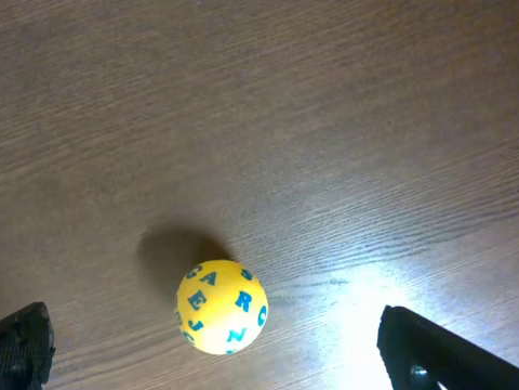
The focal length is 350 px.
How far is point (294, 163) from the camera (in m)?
0.279
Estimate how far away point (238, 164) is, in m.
0.275
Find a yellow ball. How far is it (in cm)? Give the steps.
Position in the image: (221, 313)
Edges: (221, 260), (221, 353)
Apparent size = 353 - 260 = 93 px
Real size ≈ 6.1 cm
Depth = focal length × real size / apparent size = 350 × 6.1 / 93 = 23.0 cm
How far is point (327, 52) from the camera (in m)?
0.269
